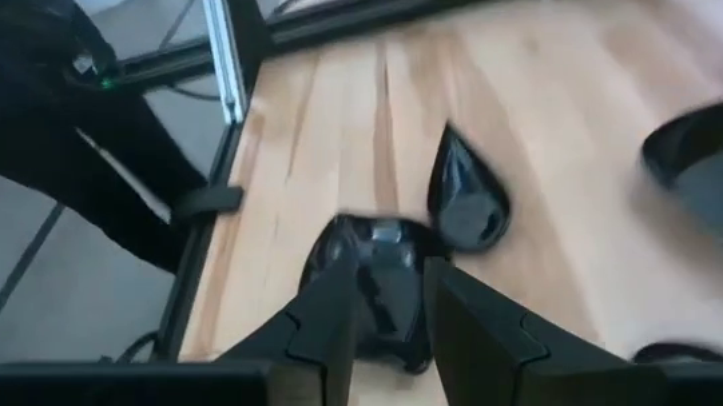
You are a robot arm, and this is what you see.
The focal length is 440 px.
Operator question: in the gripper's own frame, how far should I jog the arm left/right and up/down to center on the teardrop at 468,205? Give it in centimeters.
6.3 centimeters to the right, 4.2 centimeters down

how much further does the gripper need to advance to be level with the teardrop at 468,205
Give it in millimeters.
155 millimeters

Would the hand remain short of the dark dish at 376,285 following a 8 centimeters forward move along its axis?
yes

